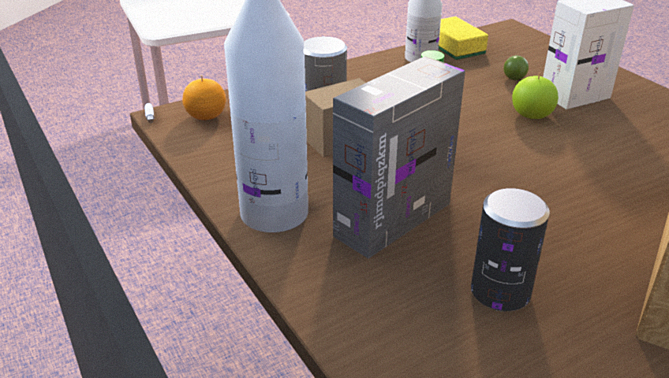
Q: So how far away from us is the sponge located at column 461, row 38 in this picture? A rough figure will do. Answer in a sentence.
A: Relative to the camera, the sponge located at column 461, row 38 sits at a depth of 128 cm.
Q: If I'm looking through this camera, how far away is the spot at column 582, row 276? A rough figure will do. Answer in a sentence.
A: Relative to the camera, the spot at column 582, row 276 sits at a depth of 79 cm.
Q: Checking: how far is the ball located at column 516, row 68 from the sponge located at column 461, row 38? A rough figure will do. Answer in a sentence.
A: Measured point to point, the ball located at column 516, row 68 and the sponge located at column 461, row 38 are 14 cm apart.
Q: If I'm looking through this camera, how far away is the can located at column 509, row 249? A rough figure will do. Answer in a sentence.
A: In camera coordinates, the can located at column 509, row 249 has a depth of 69 cm.
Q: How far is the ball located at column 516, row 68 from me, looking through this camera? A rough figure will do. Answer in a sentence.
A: The camera's distance to the ball located at column 516, row 68 comes out to 119 cm.
